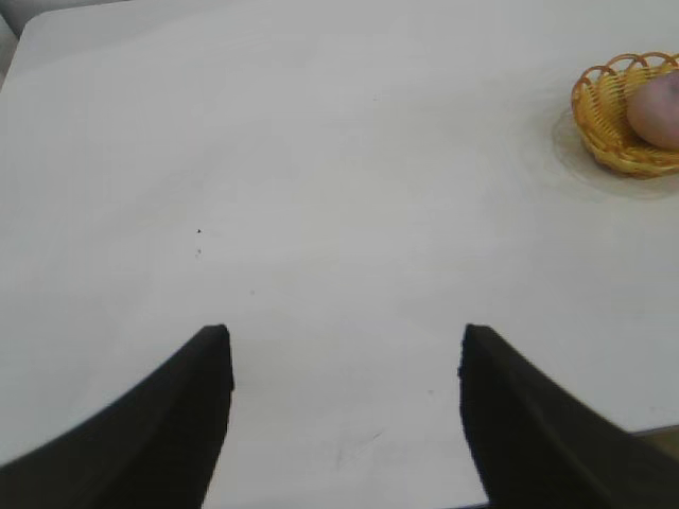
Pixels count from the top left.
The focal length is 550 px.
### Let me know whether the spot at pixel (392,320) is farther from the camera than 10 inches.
Yes.

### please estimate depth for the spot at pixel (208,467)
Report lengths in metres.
I'd say 0.11 metres.

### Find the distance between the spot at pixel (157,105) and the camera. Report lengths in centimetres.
Approximately 52 centimetres.

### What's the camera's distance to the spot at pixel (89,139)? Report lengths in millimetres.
The spot at pixel (89,139) sits about 502 millimetres away.

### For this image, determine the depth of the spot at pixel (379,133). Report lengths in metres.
Roughly 0.49 metres.

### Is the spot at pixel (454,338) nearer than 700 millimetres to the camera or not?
Yes.

